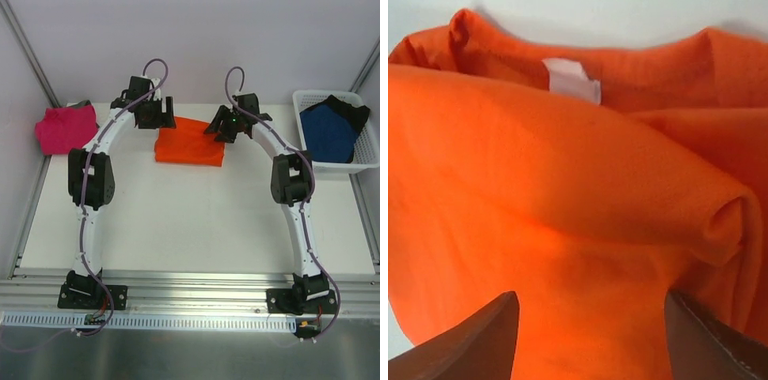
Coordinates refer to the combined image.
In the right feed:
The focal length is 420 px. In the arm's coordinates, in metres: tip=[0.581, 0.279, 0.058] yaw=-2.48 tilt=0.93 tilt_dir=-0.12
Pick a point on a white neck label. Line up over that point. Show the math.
White neck label: pixel (572, 79)
Where the gripper would land: (622, 281)
Gap right in the picture ≈ -0.036 m
Gap up in the picture ≈ 0.075 m
Picture right, in the arm's axes = (cos(yaw), sin(yaw)) = (cos(-2.48), sin(-2.48)) = (-0.789, -0.614)
Picture up, in the arm's axes = (-sin(yaw), cos(yaw)) = (0.614, -0.789)
Move = gap right × picture right + gap up × picture up = -0.036 × (-0.789, -0.614) + 0.075 × (0.614, -0.789) = (0.074, -0.037) m
Goal = tip + move = (0.581, 0.279) + (0.074, -0.037) = (0.655, 0.242) m
Distance to move = √(0.074² + (-0.037)²) = 0.083 m
Lined up before moving (within 0.02 m)? 0.083 ≥ 0.02, so no
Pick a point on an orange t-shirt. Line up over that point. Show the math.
Orange t-shirt: pixel (570, 174)
Where the gripper would land: (622, 281)
Gap right in the picture ≈ -0.008 m
Gap up in the picture ≈ 0.042 m
Picture right, in the arm's axes = (cos(yaw), sin(yaw)) = (cos(-2.48), sin(-2.48)) = (-0.789, -0.614)
Picture up, in the arm's axes = (-sin(yaw), cos(yaw)) = (0.614, -0.789)
Move = gap right × picture right + gap up × picture up = -0.008 × (-0.789, -0.614) + 0.042 × (0.614, -0.789) = (0.032, -0.028) m
Goal = tip + move = (0.581, 0.279) + (0.032, -0.028) = (0.613, 0.251) m
Distance to move = √(0.032² + (-0.028)²) = 0.043 m
Lined up before moving (within 0.02 m)? 0.043 ≥ 0.02, so no
